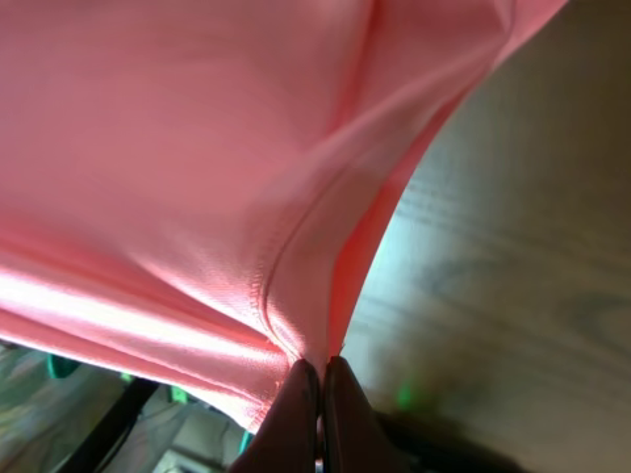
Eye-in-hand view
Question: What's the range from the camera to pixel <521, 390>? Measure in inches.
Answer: 12.7

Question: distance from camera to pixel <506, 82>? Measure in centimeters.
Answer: 21.6

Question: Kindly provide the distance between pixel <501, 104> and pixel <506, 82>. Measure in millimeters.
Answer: 12

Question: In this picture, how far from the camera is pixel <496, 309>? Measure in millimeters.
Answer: 292

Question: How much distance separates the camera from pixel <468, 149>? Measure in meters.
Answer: 0.241

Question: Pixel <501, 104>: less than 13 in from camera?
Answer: Yes

